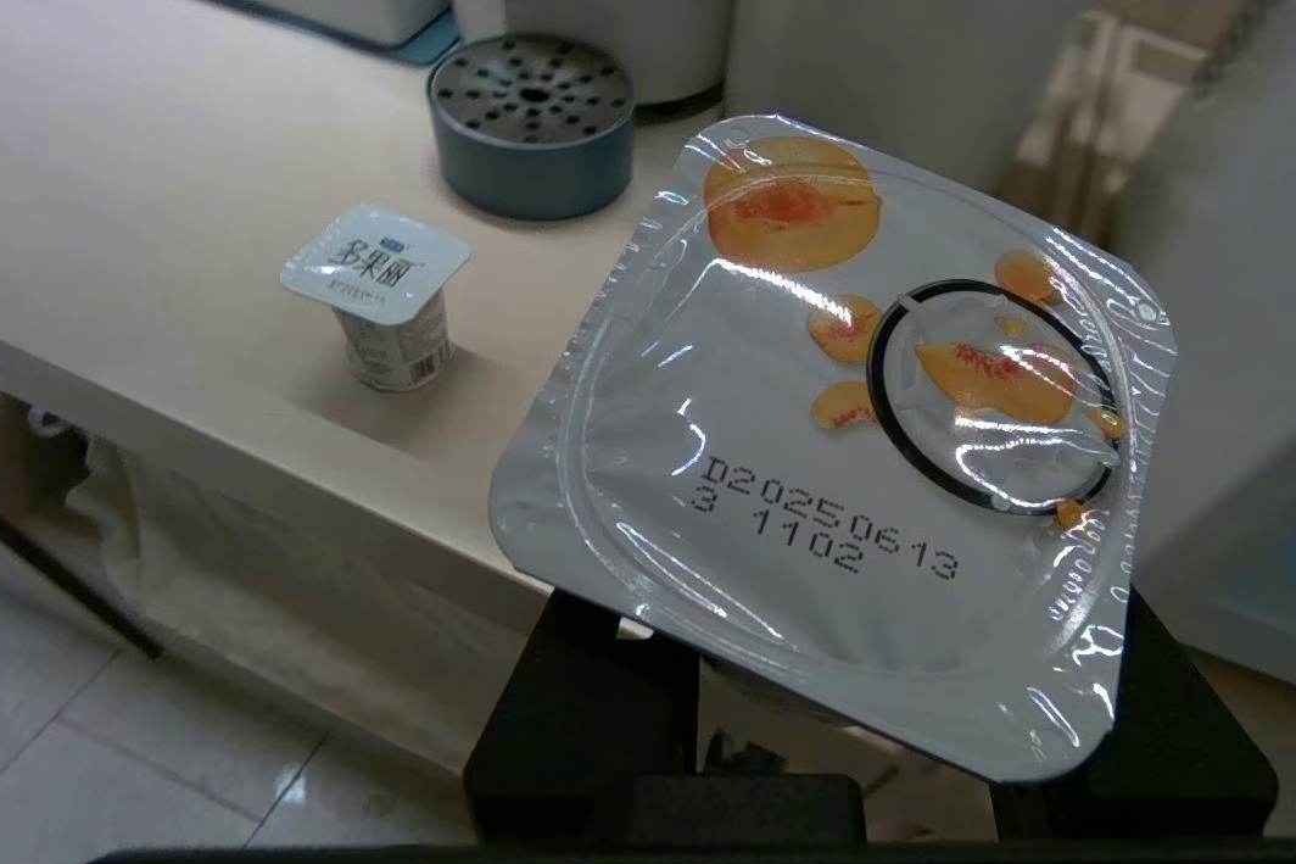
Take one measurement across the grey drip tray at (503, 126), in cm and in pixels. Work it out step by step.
Physical span ≈ 11.3 cm
Edge pixels: (434, 126), (633, 126)
Span in the image = 633 - 434 = 199 px
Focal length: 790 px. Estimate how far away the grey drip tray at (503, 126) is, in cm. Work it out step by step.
Distance = focal length × physical span / span in the image = 790 × 11.3 / 199 = 44.9 cm
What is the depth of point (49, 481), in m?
0.822
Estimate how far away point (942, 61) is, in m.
0.430
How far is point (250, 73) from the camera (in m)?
0.510
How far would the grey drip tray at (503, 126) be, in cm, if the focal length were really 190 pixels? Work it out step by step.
Distance = focal length × physical span / span in the image = 190 × 11.3 / 199 = 10.8 cm
